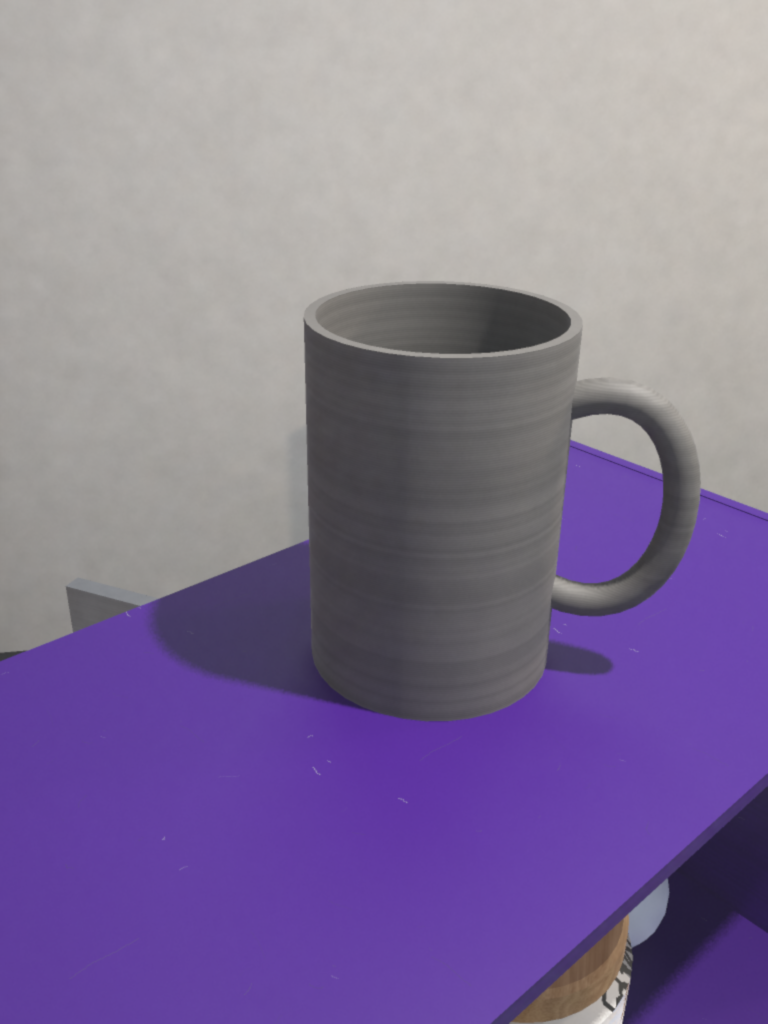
depth from camera for the spot at pixel <86, 784>
Answer in metres. Answer: ~0.253 meters
From the camera, how far is the spot at pixel <442, 617>? Answer in metres. Answer: ~0.262 meters
depth of the mug seen at <458, 491>
Answer in metres. Answer: ~0.245 meters
how far away is the spot at pixel <161, 570> from the camera in this shot
Answer in metres. Answer: ~2.545 meters
how about the spot at pixel <172, 588>, is it farther than 6 meters from the camera Answer: no
how far away is the spot at pixel <442, 617> from the spot at pixel <9, 306>
Answer in metres. Answer: ~2.158 meters
How far does the spot at pixel <170, 608> lie from the point of view of this shot? Answer in metres. Answer: ~0.328 meters
What's nearer the camera in this picture, the spot at pixel <9, 306> or the spot at pixel <480, 909>? Answer: the spot at pixel <480, 909>
